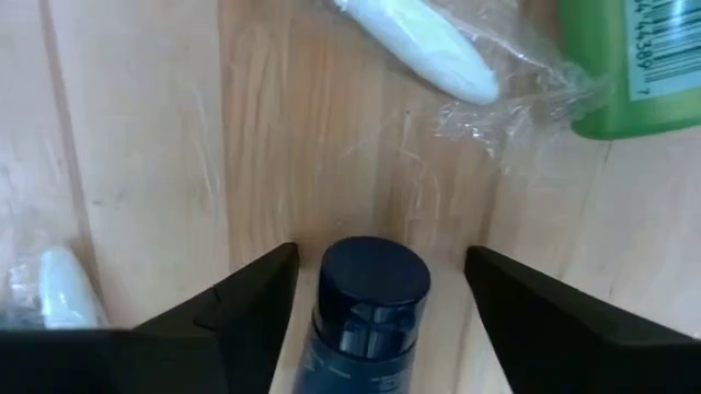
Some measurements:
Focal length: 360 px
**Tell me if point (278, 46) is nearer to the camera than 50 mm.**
No

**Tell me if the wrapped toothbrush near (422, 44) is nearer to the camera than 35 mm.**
No

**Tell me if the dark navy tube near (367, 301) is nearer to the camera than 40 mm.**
No

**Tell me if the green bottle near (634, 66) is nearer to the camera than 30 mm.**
No

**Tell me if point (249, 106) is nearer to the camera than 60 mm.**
No

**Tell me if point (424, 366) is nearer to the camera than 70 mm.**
No

